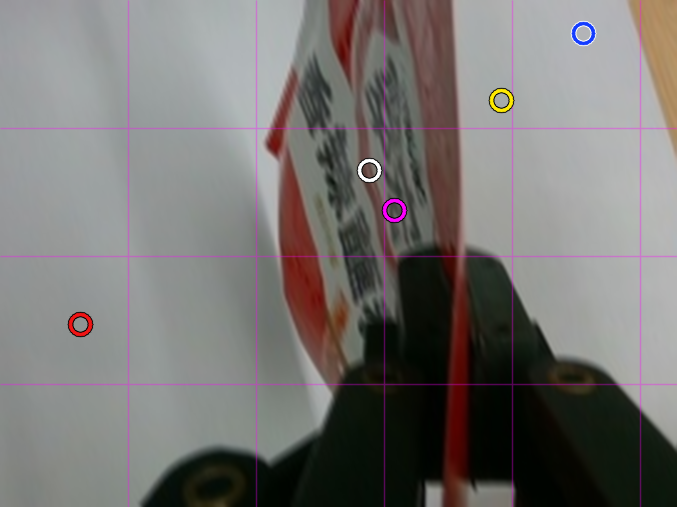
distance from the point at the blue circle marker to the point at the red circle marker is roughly forty centimetres
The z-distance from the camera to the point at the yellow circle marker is thirty-eight centimetres.
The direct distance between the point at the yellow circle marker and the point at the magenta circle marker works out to twenty-nine centimetres.
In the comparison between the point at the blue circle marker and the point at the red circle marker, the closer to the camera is the point at the red circle marker.
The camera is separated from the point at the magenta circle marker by thirteen centimetres.
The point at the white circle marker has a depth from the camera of fourteen centimetres.
